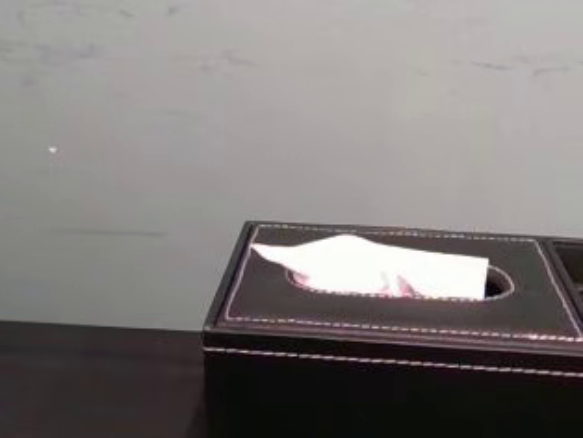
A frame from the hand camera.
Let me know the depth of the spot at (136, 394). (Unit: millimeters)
430 mm, roughly.
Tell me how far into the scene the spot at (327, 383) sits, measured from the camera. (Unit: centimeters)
Maybe 32.7 cm.
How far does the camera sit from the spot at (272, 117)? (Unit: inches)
It's about 27.7 in away.
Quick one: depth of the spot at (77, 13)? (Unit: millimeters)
The depth is 682 mm.
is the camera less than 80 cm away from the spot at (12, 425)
Yes
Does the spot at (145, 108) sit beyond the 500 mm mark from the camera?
Yes
